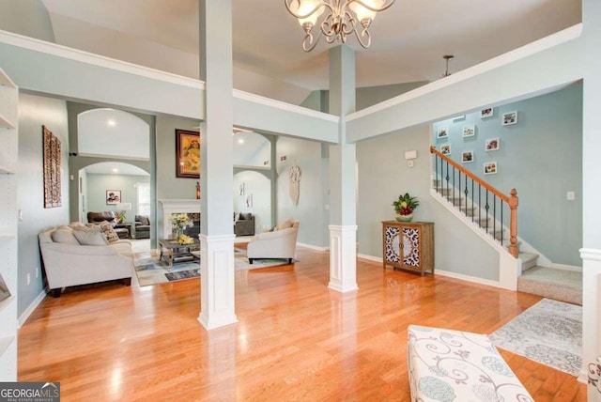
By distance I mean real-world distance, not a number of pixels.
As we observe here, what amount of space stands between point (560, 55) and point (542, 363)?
2.39m

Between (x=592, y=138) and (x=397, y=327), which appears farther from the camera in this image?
(x=397, y=327)

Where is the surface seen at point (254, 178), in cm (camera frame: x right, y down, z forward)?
(-177, -84, 1058)

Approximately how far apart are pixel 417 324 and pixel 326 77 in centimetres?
433

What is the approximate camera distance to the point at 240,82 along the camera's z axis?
20.2ft

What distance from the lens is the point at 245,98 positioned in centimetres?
314

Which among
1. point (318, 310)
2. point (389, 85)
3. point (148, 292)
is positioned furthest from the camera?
point (389, 85)

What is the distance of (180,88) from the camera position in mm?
2750

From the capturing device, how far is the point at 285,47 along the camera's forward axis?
12.9 feet

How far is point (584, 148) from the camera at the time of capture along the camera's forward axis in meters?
1.96

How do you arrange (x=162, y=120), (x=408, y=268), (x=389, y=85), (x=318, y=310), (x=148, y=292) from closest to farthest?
(x=318, y=310), (x=148, y=292), (x=408, y=268), (x=389, y=85), (x=162, y=120)

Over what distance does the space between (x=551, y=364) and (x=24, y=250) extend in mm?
5368

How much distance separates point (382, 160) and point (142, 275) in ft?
16.6

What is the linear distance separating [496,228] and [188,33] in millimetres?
5910

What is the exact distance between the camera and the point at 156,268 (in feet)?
17.6

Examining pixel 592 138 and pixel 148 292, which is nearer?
pixel 592 138

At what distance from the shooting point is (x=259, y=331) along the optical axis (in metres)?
2.76

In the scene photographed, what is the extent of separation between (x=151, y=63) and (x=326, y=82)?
3240mm

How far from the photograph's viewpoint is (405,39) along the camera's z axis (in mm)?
3678

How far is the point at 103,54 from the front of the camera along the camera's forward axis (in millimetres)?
4676

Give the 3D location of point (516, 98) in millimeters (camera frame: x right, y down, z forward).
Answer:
(1858, -883, 2389)

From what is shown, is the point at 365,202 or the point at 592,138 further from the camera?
the point at 365,202

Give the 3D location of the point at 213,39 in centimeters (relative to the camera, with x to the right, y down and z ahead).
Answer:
(-89, -165, 285)
